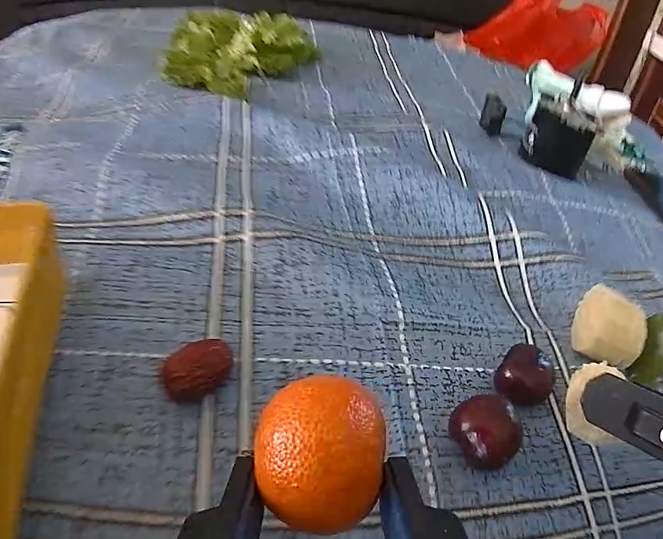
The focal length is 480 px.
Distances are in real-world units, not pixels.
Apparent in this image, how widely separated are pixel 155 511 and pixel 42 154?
238 mm

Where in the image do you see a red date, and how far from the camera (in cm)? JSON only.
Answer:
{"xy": [197, 368], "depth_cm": 16.9}

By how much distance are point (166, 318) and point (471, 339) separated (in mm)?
138

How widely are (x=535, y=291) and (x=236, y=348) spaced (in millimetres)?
167

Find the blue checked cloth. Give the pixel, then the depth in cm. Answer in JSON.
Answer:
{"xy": [325, 210], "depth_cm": 27.3}

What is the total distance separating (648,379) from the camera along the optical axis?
0.210 meters

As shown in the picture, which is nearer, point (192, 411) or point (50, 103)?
point (192, 411)

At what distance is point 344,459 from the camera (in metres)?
0.092

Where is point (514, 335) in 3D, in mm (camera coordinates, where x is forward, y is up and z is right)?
(226, -30, 91)

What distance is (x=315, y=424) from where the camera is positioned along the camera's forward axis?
0.312ft

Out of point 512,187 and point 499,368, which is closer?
point 499,368

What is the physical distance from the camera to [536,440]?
0.604 feet

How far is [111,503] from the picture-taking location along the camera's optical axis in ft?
0.447

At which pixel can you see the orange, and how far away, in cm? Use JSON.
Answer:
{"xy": [321, 465], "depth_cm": 9.1}

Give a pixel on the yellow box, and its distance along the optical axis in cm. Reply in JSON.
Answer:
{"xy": [42, 320], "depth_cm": 16.3}

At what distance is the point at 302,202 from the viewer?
0.274 m

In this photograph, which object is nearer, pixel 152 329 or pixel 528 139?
pixel 152 329

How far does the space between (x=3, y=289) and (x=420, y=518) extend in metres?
0.206

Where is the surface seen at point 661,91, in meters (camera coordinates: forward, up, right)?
(1.068, 0.543, 0.918)

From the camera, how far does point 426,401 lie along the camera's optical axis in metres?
0.192

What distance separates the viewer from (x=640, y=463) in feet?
0.595
